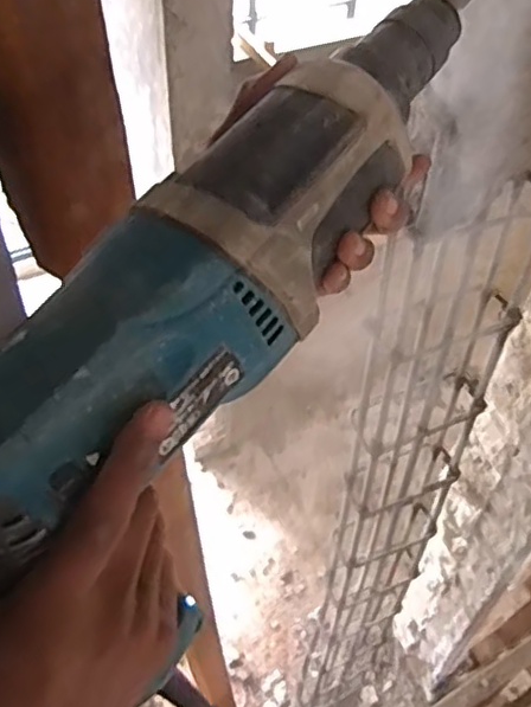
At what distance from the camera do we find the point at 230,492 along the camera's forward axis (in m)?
2.666

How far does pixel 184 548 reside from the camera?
2.843ft

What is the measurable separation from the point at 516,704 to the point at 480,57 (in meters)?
1.401

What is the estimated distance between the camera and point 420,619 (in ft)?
6.697

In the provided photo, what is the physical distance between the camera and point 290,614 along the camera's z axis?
236.6 centimetres

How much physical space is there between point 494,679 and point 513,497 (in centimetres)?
42.3

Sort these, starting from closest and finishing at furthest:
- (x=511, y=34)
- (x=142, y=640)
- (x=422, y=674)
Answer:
1. (x=142, y=640)
2. (x=511, y=34)
3. (x=422, y=674)

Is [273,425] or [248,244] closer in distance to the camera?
[248,244]

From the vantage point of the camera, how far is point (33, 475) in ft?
0.841

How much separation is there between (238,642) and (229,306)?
222.0cm

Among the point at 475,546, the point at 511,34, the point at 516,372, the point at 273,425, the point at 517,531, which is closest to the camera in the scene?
the point at 511,34

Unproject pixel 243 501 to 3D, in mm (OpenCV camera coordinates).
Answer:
(-76, 520, 2622)

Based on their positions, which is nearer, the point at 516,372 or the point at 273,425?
the point at 516,372

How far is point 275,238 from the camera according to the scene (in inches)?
10.98

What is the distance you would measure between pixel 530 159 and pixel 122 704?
0.552 metres

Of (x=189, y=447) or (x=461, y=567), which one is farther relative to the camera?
(x=189, y=447)

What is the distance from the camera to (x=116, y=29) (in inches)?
60.98

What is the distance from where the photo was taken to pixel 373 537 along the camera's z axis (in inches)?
52.14

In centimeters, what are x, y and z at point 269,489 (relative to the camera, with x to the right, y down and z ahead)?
(1.9, 48.5, 264.9)

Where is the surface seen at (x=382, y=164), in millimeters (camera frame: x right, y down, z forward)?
(55, -90, 315)

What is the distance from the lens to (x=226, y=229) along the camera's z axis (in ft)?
0.892

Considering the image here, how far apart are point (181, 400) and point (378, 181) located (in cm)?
13.7

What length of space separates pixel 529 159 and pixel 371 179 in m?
0.387
